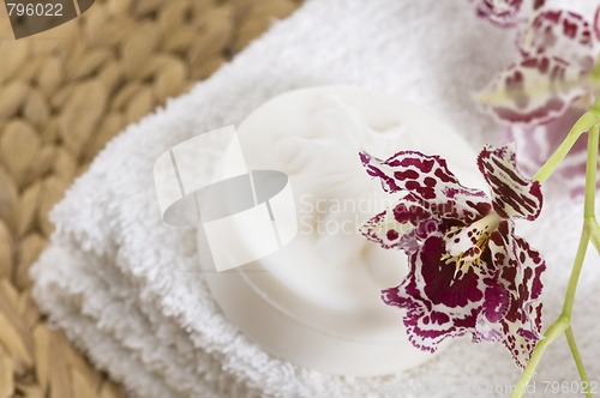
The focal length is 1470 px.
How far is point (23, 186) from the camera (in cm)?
44.6
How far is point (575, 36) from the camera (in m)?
0.425
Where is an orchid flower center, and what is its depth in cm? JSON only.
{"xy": [469, 241], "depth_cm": 32.8}
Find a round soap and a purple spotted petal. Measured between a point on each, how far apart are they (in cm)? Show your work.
Round soap: at (328, 239), depth: about 37.2 cm
Purple spotted petal: at (520, 291), depth: about 32.8 cm
Gap in the image plane: about 4.3 cm
Depth gap = 37.2 - 32.8 = 4.4 cm
Distance = sqrt(gap in the image plane^2 + depth gap^2) = sqrt(4.3^2 + 4.4^2) = 6.2 cm
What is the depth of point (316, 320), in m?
0.367
